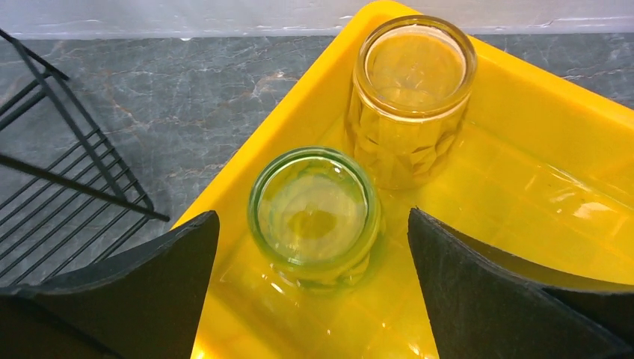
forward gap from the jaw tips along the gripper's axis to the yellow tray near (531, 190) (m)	0.054
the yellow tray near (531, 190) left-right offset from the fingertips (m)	right 0.152
